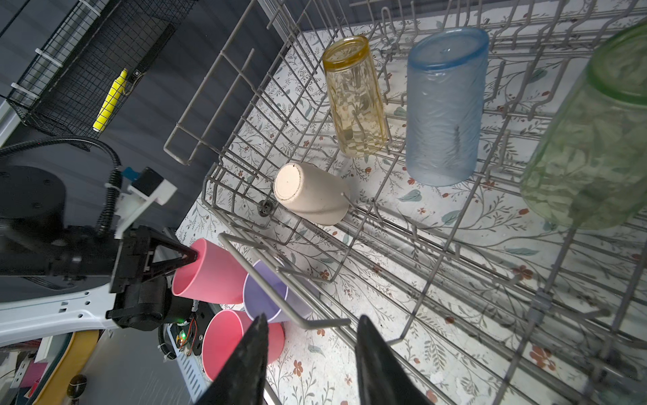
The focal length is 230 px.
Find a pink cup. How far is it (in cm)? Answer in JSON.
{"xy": [210, 280], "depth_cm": 32.5}
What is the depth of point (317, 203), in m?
0.295
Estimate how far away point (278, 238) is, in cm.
45.6
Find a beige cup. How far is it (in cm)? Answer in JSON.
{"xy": [308, 190], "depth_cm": 28.1}
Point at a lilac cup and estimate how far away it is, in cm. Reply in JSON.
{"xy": [257, 301], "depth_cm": 32.2}
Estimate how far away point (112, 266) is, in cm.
28.3
